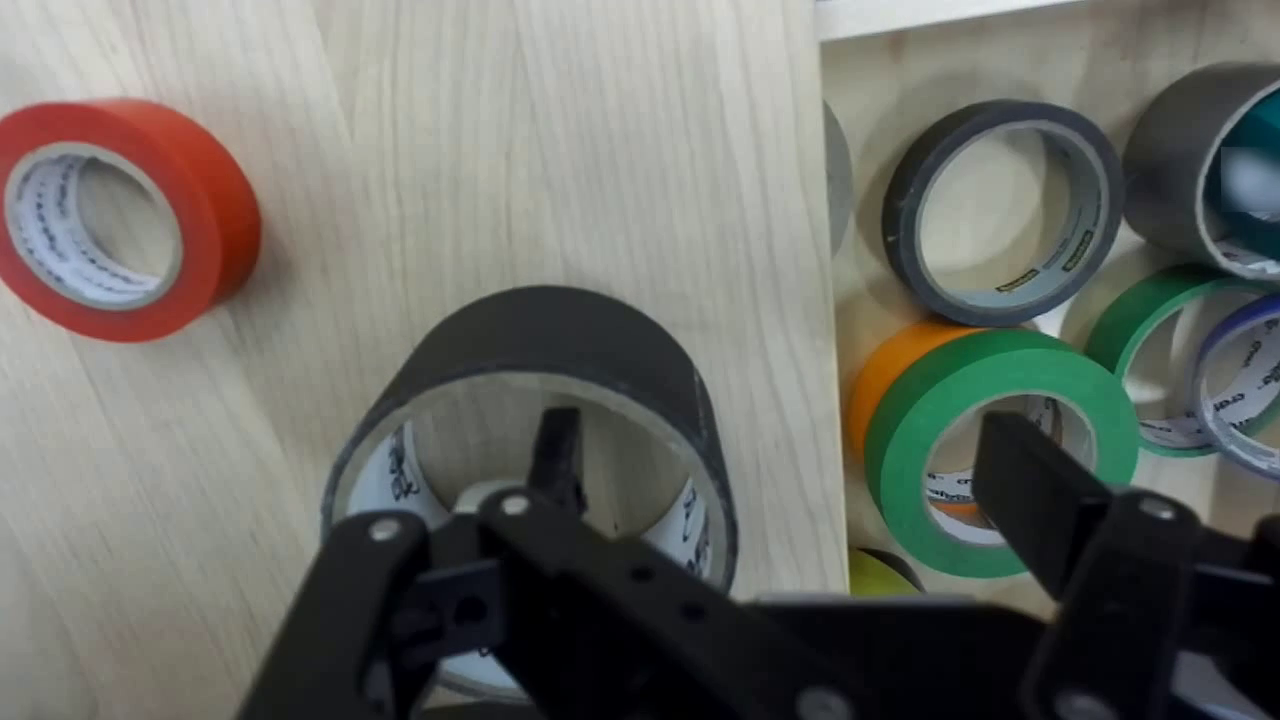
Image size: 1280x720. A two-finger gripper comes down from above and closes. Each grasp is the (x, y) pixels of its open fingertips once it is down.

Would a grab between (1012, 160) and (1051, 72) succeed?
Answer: Yes

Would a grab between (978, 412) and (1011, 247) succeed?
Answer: Yes

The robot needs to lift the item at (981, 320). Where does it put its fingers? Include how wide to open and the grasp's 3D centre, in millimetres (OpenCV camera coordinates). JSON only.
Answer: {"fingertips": [[974, 403], [1002, 260]], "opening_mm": 69, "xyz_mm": [156, -13, 334]}

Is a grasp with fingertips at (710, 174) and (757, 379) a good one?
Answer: No

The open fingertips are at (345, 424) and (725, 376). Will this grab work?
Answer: Yes

